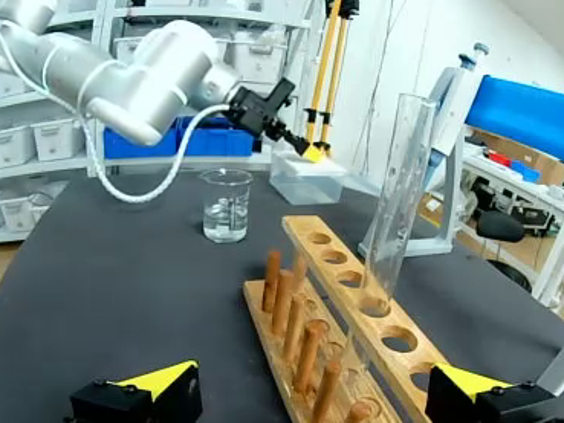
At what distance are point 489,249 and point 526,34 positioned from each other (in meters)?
2.923

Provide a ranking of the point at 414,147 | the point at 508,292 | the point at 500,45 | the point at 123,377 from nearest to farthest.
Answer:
the point at 414,147, the point at 123,377, the point at 508,292, the point at 500,45

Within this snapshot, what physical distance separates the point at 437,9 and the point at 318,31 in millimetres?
1639

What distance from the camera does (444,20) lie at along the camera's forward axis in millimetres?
2404

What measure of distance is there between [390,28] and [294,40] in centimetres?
98.3

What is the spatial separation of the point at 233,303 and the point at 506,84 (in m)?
0.368

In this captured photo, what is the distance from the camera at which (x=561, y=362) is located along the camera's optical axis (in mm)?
158

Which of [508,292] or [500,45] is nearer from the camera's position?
[508,292]

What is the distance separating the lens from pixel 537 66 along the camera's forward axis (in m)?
2.936

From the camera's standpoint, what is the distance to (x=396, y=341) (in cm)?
27.1

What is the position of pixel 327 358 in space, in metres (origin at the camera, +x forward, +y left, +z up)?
(0.227, -0.034, -0.112)

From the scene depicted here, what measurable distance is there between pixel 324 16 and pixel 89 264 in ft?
6.202

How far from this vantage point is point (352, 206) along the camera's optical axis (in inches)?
23.17

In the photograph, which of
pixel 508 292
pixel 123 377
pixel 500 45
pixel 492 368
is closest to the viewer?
pixel 123 377

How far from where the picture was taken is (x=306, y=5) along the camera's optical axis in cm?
159.4

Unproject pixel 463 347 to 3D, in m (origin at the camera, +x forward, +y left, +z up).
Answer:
(0.262, -0.180, -0.132)

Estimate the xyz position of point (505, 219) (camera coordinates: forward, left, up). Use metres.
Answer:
(1.298, -1.075, -0.005)

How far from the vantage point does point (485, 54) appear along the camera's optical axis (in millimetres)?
281

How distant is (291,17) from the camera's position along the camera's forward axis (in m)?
1.613

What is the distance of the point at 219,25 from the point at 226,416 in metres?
2.074

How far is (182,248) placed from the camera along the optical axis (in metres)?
0.393

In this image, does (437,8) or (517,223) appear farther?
(437,8)
